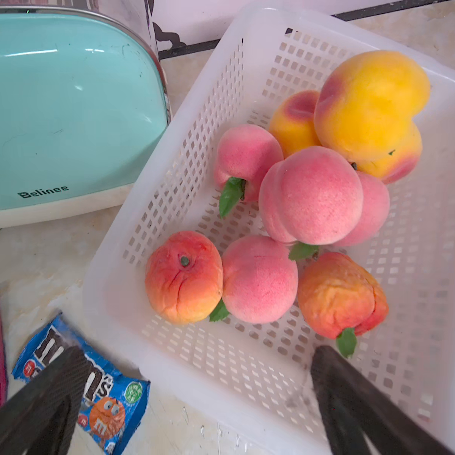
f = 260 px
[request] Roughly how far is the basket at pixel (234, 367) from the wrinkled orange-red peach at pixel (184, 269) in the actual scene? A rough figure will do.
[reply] roughly 8 centimeters
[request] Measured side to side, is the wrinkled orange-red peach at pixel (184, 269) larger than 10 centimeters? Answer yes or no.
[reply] no
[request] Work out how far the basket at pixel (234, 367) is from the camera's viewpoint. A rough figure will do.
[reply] roughly 20 centimeters
